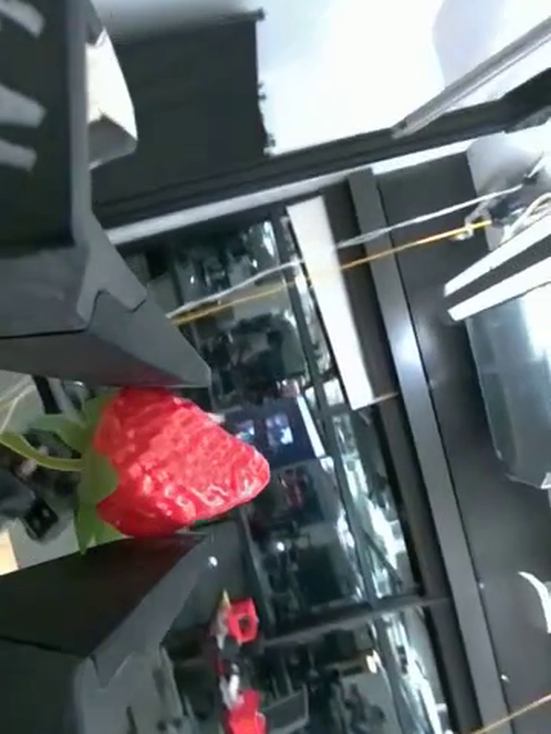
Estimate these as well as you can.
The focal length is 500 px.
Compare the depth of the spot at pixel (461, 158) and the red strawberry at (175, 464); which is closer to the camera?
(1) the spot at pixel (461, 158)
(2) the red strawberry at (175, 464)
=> 2
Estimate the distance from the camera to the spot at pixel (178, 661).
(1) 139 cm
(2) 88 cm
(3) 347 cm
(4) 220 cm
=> 3
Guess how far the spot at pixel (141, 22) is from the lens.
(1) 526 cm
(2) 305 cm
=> 2
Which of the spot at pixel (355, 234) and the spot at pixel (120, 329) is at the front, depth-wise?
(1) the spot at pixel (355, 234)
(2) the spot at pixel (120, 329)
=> 2
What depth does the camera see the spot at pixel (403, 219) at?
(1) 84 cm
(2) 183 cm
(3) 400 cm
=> 3
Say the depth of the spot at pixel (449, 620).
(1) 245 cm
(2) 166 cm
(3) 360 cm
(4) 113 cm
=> 3
